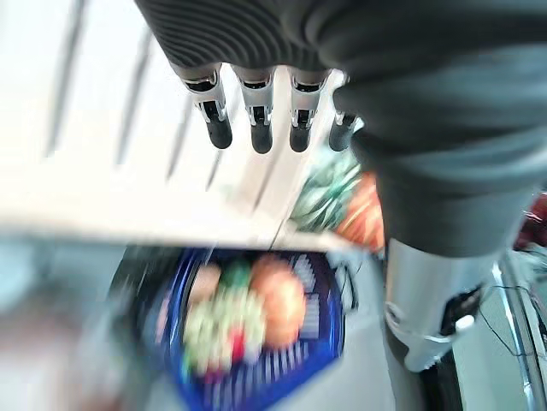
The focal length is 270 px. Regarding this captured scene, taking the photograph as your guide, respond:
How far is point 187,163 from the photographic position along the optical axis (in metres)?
0.47

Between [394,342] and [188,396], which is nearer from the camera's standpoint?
[394,342]

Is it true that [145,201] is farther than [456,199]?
Yes

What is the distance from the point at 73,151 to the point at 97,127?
0.148ft

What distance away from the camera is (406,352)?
0.366 feet

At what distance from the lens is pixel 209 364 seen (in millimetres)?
578

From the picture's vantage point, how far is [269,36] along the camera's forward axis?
7.3cm

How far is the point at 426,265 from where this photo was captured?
80 millimetres

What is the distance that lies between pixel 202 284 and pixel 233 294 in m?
0.08

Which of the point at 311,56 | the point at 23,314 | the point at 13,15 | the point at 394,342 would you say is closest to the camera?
the point at 311,56

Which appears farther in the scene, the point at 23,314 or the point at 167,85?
the point at 23,314

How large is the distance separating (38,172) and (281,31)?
379 mm

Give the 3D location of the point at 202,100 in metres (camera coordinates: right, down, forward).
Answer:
(-0.037, -0.059, 0.130)

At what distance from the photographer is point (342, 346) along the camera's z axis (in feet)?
2.37

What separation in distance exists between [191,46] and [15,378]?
81.6 cm

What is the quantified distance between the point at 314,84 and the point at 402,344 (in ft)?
0.41

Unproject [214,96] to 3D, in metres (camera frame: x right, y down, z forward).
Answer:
(-0.030, -0.060, 0.128)

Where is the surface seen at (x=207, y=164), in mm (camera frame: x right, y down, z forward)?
(-131, -106, 494)

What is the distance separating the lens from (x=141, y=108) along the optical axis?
1.290 feet

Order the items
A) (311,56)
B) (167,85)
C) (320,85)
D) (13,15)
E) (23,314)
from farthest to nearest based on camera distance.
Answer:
(23,314)
(167,85)
(13,15)
(320,85)
(311,56)

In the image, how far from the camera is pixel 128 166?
0.41 metres

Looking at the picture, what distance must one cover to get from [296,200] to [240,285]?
0.29 meters

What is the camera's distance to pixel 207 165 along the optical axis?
49.5cm
